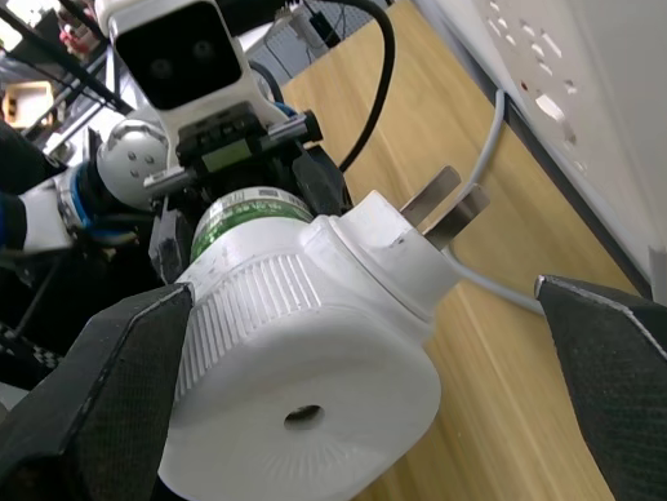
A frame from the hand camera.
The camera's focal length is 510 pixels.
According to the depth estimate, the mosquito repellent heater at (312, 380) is 4.0 in from the camera.
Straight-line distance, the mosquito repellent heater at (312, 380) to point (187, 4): 5.8 in.
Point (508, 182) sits 15.9 in from the camera.
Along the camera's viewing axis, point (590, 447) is 3.5 in out.
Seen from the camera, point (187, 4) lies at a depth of 7.1 in.
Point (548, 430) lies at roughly 11.8 in from the camera.
